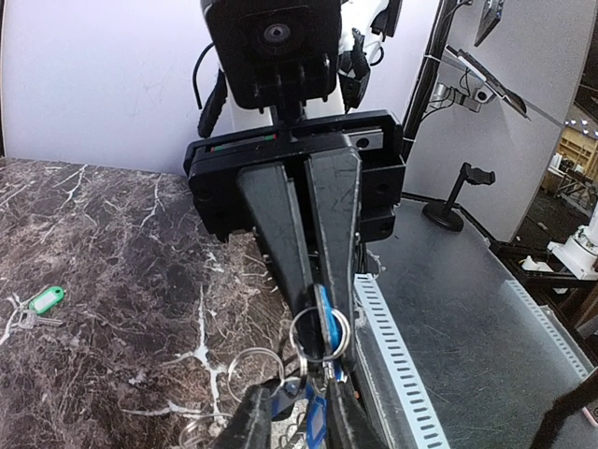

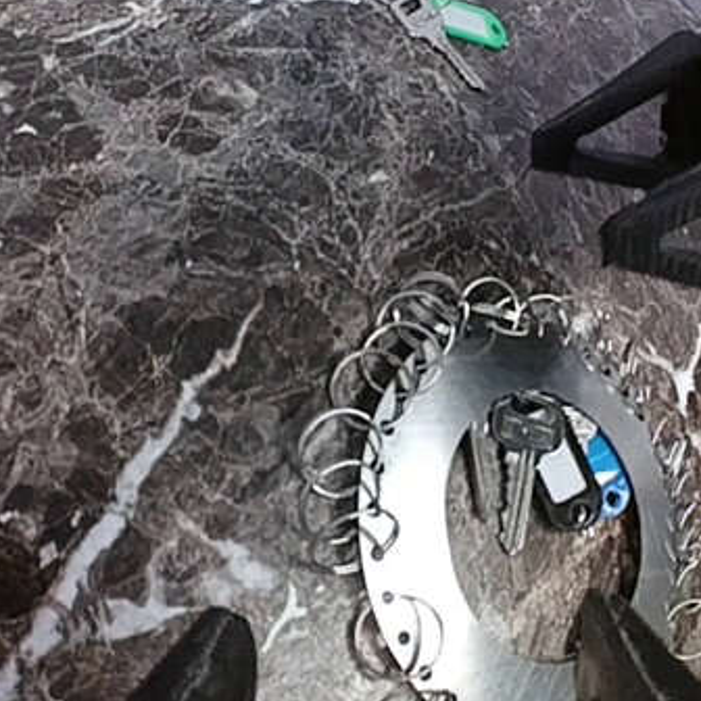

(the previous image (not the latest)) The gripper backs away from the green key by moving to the right.
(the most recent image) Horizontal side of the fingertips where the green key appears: right
